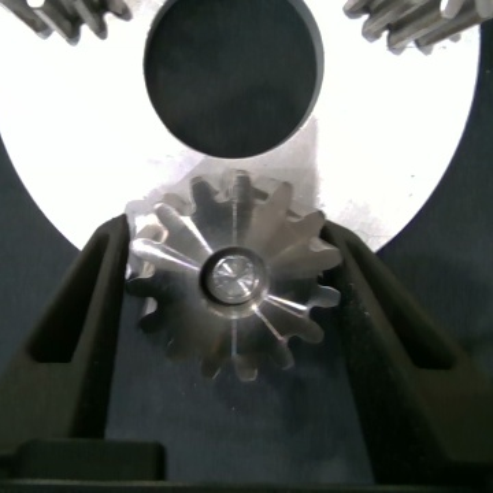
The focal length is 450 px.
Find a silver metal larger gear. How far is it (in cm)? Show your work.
Pixel: (233, 255)
Endpoints: (226, 360), (245, 173)
Span in the image = sqrt((245 - 226)^2 + (360 - 173)^2) = 188 px
Physical span ≈ 4.3 cm
Depth = focal length * physical span / span in the image = 450 * 4.3 / 188 = 10.3 cm
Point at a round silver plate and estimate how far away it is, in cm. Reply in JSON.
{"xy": [93, 148], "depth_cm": 12.8}
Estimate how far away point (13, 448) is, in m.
0.07
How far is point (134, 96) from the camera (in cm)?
12.6
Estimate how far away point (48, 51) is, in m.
0.12
